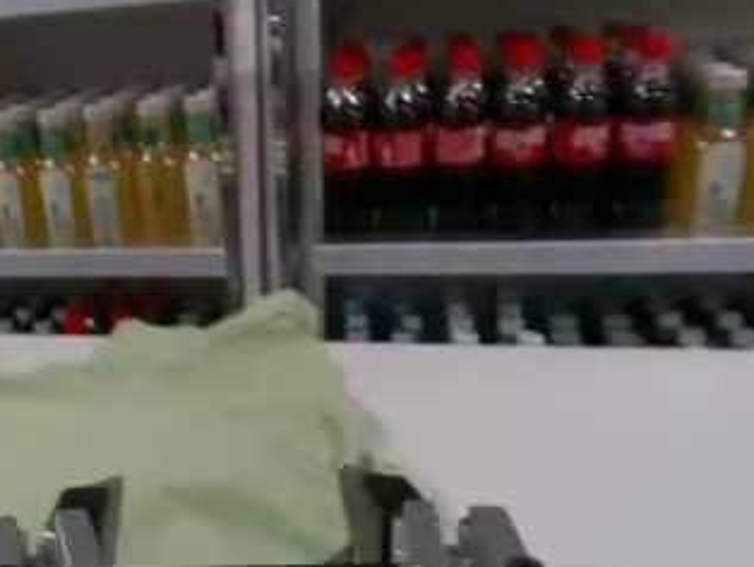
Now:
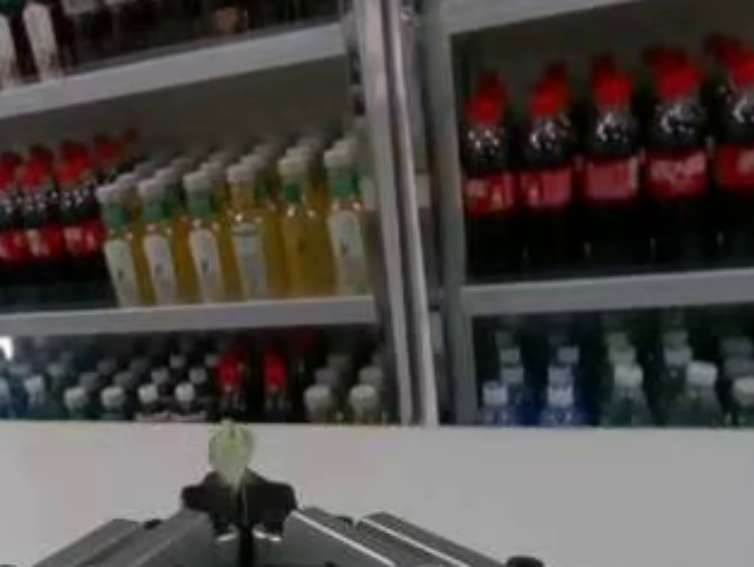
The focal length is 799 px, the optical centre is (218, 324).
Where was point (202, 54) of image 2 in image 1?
out of view
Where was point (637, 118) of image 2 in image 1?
[486, 90]
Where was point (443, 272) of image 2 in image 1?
[297, 231]
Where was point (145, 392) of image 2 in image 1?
out of view
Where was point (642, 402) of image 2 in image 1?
hidden
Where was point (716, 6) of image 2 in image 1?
out of view
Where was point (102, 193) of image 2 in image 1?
out of view
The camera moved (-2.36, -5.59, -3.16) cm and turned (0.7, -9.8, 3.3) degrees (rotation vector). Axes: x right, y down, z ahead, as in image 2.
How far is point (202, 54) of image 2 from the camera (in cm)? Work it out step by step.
Same point in image 1: out of view, so can't triangulate
Depth: about 108.4 cm
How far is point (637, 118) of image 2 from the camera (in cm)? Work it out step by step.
Same point in image 1: (486, 90)
Lens distortion: small
Corrected for the turn = (486, 90) rotated by (-0.7, 9.8, -3.3) degrees = (632, 63)
Disparity in y = 63 - 118 = -55 px
Pixels from centre = 63 - 324 = -261 px
Depth = (focal length * move down - pixels from centre * move ahead) / disparity = (799 * (-5.59) - (-261) * (-3.16)) / (-55) = (-4466.41 - 824.76) / (-55) = -5291.17 / (-55) = 96.2 cm
